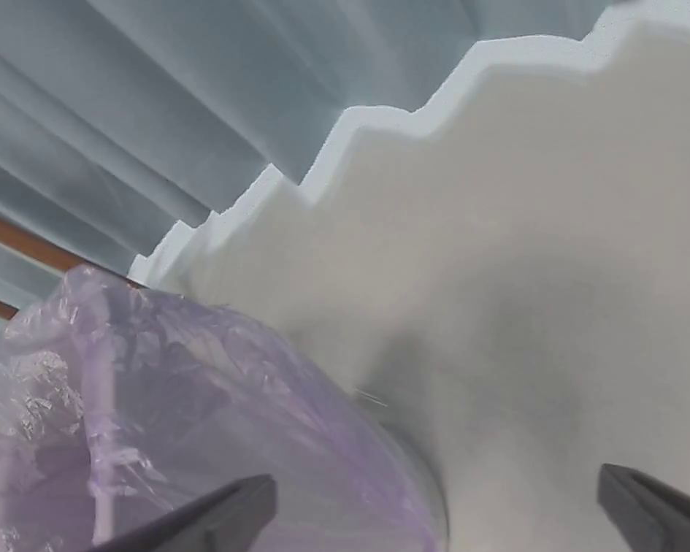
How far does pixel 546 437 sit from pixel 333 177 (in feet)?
1.426

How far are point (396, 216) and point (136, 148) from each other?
406mm

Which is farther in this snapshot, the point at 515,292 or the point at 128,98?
the point at 128,98

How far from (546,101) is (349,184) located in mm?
269

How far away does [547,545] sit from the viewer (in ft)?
0.625

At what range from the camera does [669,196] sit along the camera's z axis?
22.9 centimetres

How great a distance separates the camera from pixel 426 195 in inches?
16.02

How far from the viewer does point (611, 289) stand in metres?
0.235

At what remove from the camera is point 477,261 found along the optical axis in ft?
1.072

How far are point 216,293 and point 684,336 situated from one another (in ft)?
1.975

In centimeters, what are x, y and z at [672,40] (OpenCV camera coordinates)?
(34.9, -27.9, 28.0)

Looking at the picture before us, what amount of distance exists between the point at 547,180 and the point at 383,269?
188mm

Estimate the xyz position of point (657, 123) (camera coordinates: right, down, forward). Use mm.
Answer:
(281, -150, 259)

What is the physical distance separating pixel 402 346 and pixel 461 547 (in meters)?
0.176

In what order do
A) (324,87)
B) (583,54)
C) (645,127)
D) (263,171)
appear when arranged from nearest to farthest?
(645,127) → (583,54) → (324,87) → (263,171)

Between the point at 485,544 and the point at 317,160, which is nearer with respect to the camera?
the point at 485,544

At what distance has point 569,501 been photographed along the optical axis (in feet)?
0.637

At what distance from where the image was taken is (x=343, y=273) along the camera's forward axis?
1.422 ft

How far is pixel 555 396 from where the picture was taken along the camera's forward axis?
232mm

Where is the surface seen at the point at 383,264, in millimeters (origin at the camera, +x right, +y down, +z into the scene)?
(40, -12, 399)

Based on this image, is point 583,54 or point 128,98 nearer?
point 583,54

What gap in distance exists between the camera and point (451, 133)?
1.399 feet

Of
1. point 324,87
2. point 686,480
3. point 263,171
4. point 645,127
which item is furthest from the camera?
point 263,171
